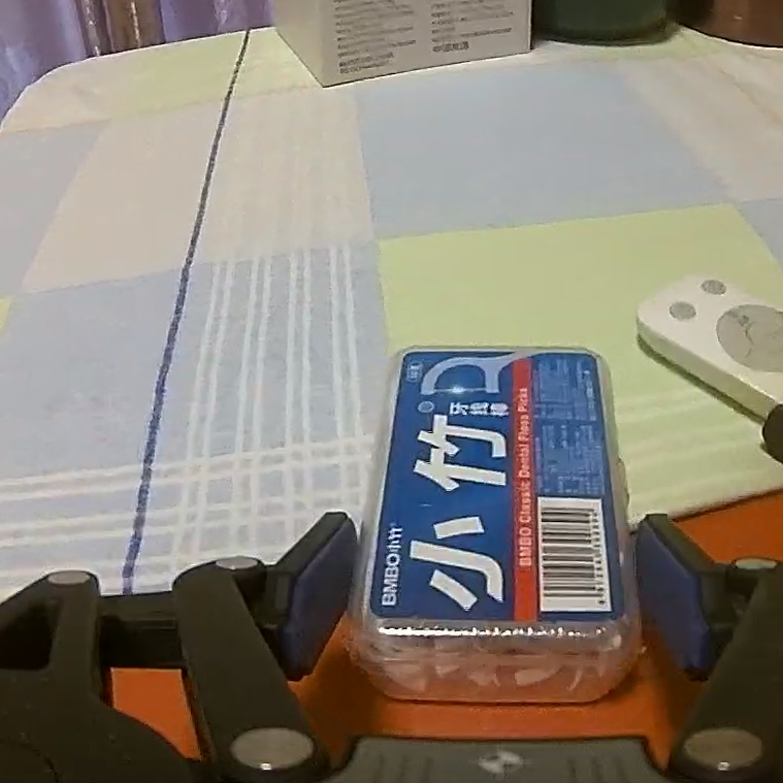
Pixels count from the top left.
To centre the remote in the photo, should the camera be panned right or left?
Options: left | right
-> right
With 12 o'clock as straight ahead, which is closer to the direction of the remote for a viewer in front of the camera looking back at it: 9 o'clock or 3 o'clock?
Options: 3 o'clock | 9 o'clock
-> 9 o'clock
